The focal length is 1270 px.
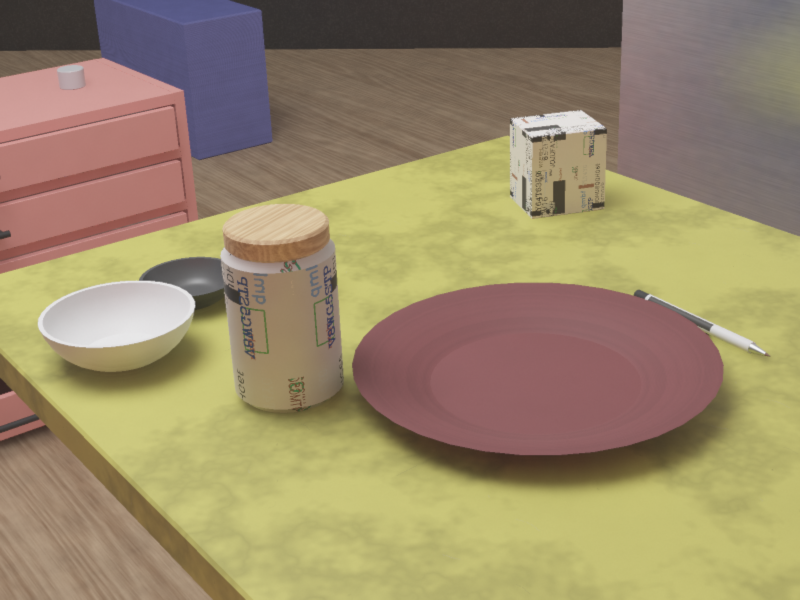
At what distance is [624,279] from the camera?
3.304ft

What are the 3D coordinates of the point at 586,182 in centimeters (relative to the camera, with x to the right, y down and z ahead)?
(16.7, -10.5, 113.1)

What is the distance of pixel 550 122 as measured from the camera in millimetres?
1136

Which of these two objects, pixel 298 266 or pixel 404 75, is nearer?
pixel 298 266

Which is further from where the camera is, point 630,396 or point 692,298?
point 692,298

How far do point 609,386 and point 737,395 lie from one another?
83mm

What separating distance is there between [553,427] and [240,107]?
2.652 metres

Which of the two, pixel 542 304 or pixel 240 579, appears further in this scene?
pixel 542 304

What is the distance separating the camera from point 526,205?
1.142 m

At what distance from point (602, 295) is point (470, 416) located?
179mm

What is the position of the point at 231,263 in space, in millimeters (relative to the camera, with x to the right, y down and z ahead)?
(-106, -23, 800)

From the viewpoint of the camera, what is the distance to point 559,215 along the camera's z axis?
3.736 ft

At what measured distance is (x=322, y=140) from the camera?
342.7cm

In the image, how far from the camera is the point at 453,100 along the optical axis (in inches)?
146.73

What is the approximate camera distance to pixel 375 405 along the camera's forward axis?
797mm

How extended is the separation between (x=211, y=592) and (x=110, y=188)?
4.784 feet

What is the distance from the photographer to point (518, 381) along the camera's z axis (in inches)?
33.61
